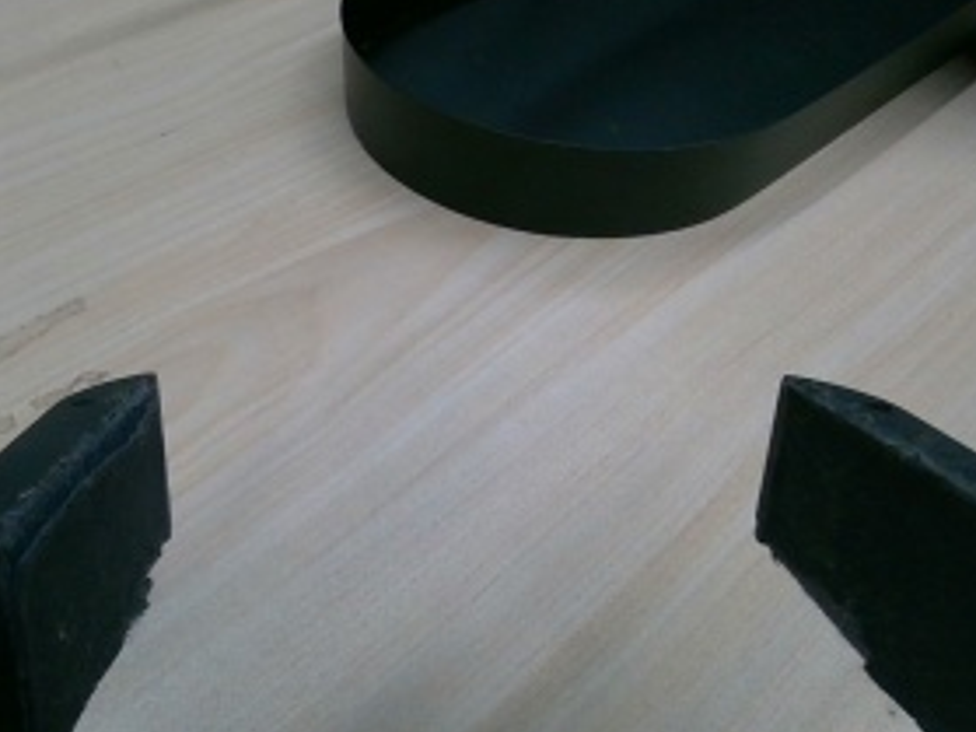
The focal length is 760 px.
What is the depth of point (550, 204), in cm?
21.7
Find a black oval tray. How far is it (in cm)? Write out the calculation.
Position in the image: (592, 89)
Opposite edges: (348, 91), (900, 91)
Apparent size = 900 - 348 = 552 px
Real size ~ 19.0 cm
Depth = focal length * real size / apparent size = 760 * 19.0 / 552 = 26.2 cm
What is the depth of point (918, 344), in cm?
20.0
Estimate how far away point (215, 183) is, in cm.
23.9
